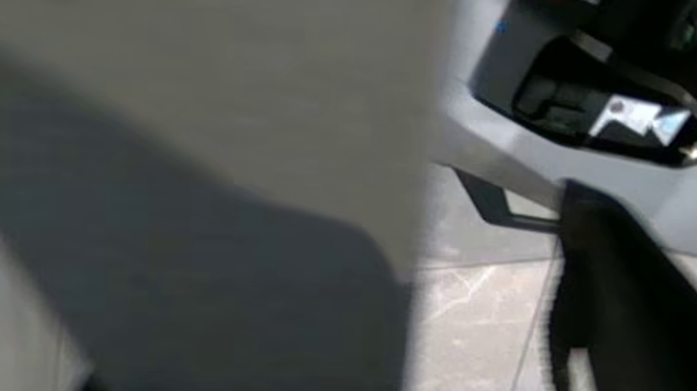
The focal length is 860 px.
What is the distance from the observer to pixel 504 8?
76.0cm

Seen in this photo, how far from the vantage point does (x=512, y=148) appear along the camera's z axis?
2.869 feet

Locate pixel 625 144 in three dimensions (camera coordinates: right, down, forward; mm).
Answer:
(291, -53, 922)

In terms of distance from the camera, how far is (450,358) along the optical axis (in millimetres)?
1486

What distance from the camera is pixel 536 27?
0.79 meters

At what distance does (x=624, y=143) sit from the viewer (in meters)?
0.92

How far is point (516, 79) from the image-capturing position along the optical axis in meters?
0.82

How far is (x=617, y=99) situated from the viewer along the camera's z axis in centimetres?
89.2

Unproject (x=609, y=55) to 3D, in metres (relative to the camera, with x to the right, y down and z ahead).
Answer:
(0.252, -0.136, 0.853)

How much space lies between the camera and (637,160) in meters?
0.92

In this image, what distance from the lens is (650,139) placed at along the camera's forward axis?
92.9cm
